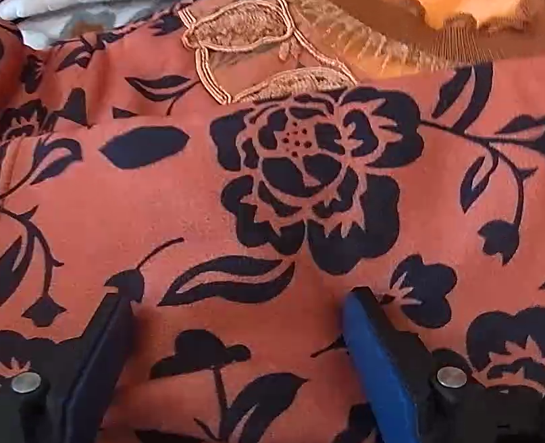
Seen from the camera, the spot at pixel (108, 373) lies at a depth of 9.0 cm.
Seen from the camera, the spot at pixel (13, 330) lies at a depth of 11.1 cm.
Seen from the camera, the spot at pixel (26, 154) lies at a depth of 14.5 cm.
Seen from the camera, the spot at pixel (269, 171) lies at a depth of 12.9 cm.
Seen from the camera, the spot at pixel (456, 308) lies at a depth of 10.6 cm.
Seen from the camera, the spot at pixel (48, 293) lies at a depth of 11.8 cm.
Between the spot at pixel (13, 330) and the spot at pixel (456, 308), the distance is 13.3 cm.
